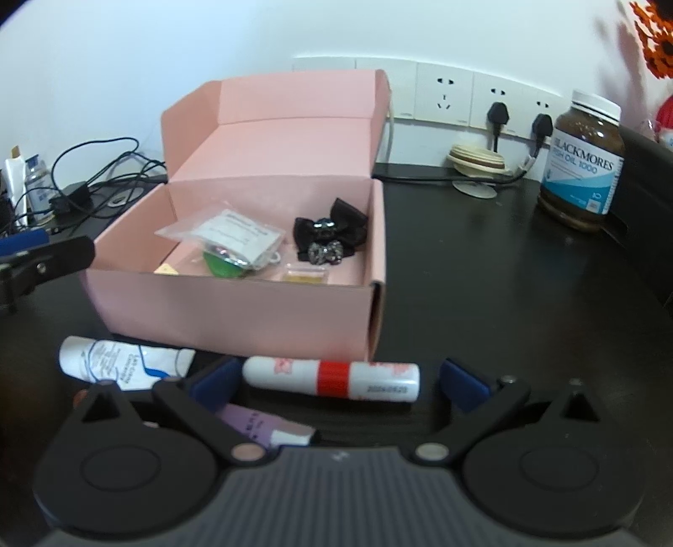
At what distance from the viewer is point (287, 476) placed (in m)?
0.048

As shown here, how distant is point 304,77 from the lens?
0.263 m

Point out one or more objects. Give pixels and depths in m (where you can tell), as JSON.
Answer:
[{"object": "small yellow sachet", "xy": [305, 276]}, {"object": "brown fish oil bottle", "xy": [583, 164], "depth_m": 0.242}, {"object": "open pink cardboard box", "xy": [236, 312], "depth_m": 0.138}, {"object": "clear plastic packet", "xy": [223, 236]}, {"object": "black bow hair clip", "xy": [330, 236], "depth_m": 0.216}, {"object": "red band", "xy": [332, 379]}]

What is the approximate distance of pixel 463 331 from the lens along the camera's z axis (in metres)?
0.178

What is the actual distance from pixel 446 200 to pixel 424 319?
19.3cm

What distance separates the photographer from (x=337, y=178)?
21.1 centimetres

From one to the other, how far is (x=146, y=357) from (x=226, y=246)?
8.6 cm

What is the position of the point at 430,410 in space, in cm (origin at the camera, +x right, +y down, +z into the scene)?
(4.5, 6.0, 13.8)

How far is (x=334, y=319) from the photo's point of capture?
0.135 metres

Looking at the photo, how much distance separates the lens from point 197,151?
0.249 metres

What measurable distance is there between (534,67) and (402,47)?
8.42 inches

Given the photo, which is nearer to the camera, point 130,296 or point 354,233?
point 130,296

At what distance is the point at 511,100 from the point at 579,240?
0.795 feet

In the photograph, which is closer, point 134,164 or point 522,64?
point 522,64

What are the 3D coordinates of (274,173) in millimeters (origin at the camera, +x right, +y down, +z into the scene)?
(-47, -83, 216)

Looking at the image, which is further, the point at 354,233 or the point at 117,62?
the point at 117,62

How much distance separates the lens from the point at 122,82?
0.339 metres

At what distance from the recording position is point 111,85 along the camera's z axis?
0.337 metres
